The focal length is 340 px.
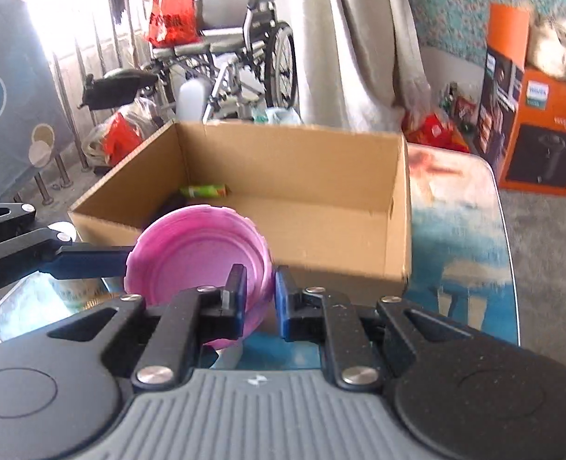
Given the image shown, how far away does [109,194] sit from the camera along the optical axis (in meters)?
0.358

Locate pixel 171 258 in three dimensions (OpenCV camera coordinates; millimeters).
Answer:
(-52, 14, 160)

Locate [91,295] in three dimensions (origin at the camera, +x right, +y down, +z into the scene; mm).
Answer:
(-189, 70, 308)

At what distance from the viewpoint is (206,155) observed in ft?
1.586

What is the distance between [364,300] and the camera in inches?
10.03

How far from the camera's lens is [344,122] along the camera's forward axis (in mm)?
1451

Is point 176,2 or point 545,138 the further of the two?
point 176,2

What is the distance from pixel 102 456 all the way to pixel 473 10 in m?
2.053

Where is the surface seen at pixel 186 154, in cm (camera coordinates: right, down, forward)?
(-14.2, -10.9, 49.2)

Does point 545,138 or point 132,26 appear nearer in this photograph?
point 545,138

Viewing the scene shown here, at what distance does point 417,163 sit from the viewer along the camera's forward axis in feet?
1.834

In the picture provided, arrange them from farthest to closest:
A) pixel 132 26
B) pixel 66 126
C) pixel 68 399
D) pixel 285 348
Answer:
1. pixel 132 26
2. pixel 66 126
3. pixel 285 348
4. pixel 68 399

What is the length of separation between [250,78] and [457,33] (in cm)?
115.6

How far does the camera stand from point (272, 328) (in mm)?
322

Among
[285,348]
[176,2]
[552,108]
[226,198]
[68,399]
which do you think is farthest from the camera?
[176,2]

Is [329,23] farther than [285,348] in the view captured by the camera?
Yes

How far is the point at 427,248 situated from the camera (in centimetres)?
40.7

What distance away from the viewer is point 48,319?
33.1 centimetres

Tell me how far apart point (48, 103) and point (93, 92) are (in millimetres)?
447

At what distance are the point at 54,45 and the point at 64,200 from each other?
29.31 inches

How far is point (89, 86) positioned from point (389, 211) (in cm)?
105.6

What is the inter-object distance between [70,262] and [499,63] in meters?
1.580

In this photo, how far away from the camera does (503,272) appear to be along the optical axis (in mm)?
365
